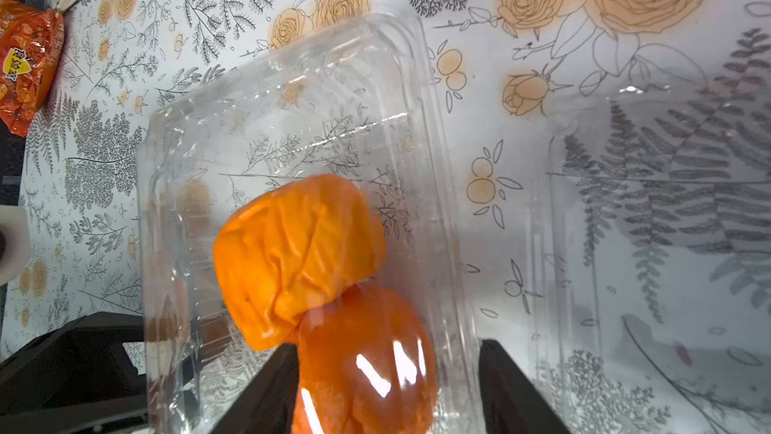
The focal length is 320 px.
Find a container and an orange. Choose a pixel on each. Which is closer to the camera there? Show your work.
Container: at (324, 108), depth ≈ 19.5 cm
Orange: at (301, 243), depth ≈ 12.4 cm
Compare the depths: 12.4 < 19.5
Answer: orange
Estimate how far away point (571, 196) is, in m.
0.13
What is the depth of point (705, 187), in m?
0.12
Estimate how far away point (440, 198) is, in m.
0.16
